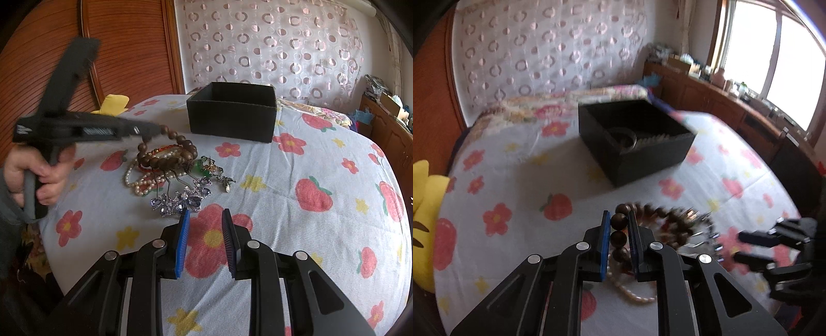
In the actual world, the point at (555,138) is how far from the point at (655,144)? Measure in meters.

About 0.169 m

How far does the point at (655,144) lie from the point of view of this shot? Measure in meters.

About 0.166 m

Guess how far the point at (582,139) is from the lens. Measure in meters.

About 0.245 m

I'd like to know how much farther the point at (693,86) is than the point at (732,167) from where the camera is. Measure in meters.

About 1.036 m

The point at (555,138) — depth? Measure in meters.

About 0.247 m

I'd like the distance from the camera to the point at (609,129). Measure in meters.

About 0.259 m

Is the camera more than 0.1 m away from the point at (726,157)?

Yes

